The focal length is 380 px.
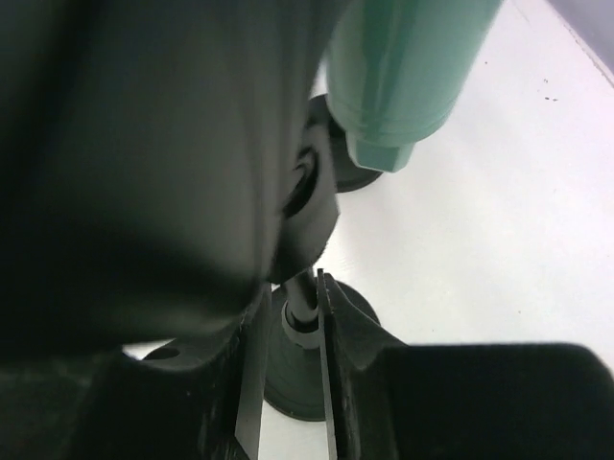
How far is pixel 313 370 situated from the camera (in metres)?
0.28

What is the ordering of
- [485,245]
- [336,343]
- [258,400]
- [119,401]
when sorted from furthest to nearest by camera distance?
[485,245], [258,400], [336,343], [119,401]

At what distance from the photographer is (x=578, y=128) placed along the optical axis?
1.222 ft

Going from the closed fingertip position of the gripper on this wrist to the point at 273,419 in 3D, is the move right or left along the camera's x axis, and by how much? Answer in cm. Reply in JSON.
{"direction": "left", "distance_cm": 2.1}

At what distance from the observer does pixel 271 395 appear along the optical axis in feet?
0.92

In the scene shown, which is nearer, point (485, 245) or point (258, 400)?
point (258, 400)

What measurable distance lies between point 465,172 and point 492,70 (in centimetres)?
13.7

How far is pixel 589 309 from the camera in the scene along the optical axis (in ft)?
1.00

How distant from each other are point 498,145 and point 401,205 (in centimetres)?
12.0

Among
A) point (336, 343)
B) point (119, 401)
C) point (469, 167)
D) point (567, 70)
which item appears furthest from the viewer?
point (567, 70)

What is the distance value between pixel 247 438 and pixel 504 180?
34.1 centimetres

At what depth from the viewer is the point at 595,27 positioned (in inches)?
16.57

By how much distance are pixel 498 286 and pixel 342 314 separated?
264mm

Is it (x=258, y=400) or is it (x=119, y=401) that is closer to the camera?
(x=119, y=401)

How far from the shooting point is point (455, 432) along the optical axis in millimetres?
30

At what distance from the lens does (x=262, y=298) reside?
0.12 m

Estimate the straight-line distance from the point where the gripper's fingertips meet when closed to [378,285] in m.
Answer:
0.18

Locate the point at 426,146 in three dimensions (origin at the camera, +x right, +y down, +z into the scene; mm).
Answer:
(115, -85, 371)

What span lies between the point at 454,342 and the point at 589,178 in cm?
21.0

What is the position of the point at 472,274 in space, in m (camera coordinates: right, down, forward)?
(0.139, 0.036, 0.320)

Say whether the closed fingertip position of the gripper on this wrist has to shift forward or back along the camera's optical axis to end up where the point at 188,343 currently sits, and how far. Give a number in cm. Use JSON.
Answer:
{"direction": "back", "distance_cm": 6.7}

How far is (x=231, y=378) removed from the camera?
0.260 ft

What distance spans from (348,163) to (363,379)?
1.044ft

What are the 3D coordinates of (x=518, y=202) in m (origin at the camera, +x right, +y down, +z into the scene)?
(0.192, -0.027, 0.344)

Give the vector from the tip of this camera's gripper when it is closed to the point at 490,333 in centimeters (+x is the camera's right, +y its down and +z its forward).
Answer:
(15.2, 6.2, 15.2)

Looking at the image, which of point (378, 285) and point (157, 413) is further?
point (378, 285)

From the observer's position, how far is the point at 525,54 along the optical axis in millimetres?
413
